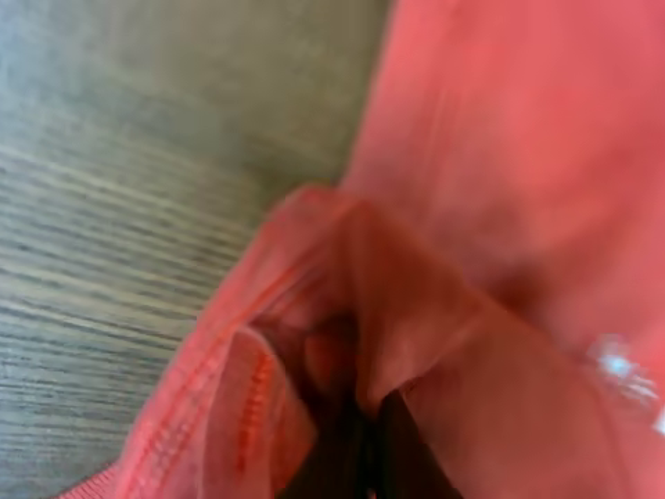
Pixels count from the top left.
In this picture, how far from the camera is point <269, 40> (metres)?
0.111 m.
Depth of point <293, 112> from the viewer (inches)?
4.5 in.
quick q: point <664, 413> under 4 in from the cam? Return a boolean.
False
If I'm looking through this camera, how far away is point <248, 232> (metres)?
0.118 m.
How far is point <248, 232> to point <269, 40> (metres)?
0.047 m.
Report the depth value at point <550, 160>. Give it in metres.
0.131 m.
